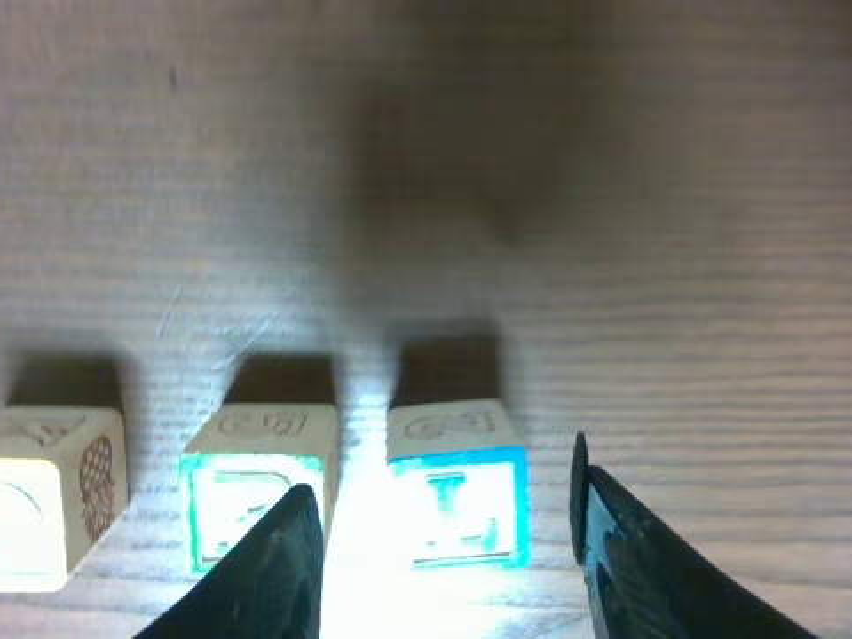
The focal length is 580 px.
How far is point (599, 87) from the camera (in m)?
0.139
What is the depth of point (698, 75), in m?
0.140
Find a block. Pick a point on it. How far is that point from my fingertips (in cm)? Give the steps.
Where the fingertips would meet: at (431, 528), depth ≈ 9.5 cm
Block: at (18, 485), depth ≈ 11.7 cm
Ahead = object depth - fingertip depth = 11.7 - 9.5 = 2.2 cm
Right of the fingertips ≈ -8.5 cm
Down from the fingertips ≈ 0.0 cm
Total distance = √(ahead² + right² + down²) = √(2.2² + (-8.5)² + 0.0²) = 8.8 cm
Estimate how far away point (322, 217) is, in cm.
14.0
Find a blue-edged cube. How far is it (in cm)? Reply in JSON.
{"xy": [263, 449], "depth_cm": 12.3}
